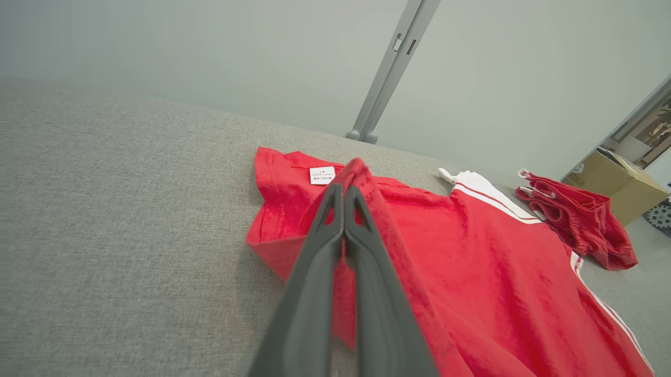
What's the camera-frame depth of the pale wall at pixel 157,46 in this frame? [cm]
About 46 centimetres
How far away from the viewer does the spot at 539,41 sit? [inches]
About 24 inches
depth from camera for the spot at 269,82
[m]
About 0.55 metres
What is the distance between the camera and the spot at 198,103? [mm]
About 546 millimetres
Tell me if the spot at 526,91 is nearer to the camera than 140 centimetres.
Yep
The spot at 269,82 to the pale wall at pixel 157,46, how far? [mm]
About 212 millimetres
